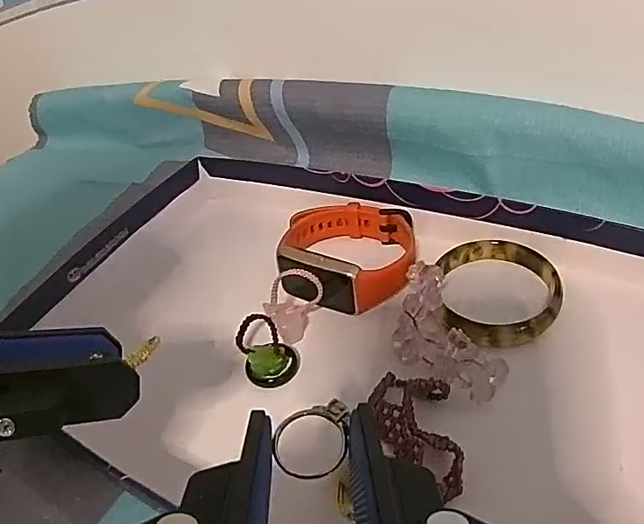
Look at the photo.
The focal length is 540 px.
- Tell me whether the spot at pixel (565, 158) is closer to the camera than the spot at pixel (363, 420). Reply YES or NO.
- NO
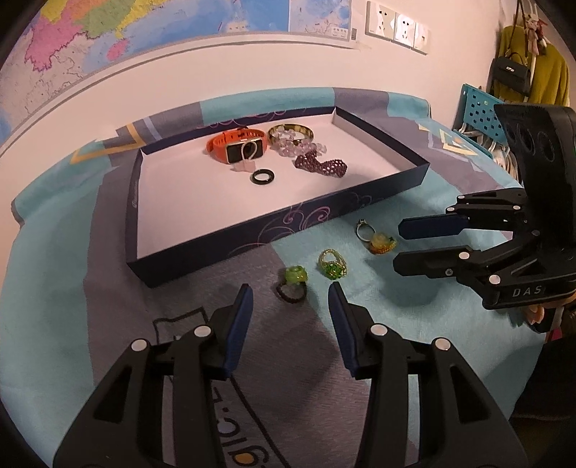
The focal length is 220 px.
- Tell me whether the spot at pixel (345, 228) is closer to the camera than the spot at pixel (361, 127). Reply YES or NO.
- YES
